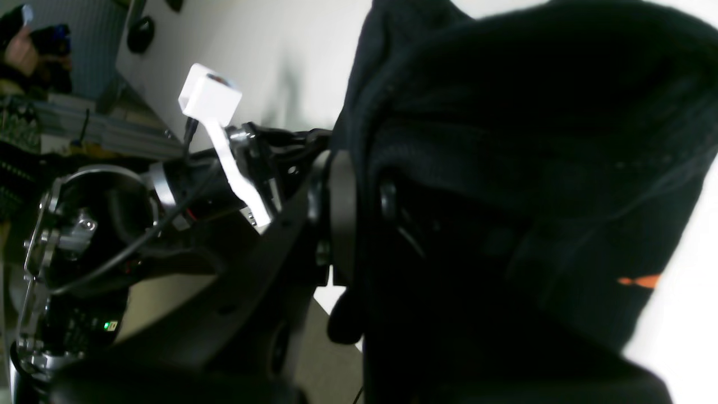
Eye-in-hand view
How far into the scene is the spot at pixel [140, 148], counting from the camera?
786 millimetres.

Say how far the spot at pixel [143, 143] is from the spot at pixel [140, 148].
17 millimetres.

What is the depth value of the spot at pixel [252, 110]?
438 millimetres.

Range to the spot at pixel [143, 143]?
787 millimetres.

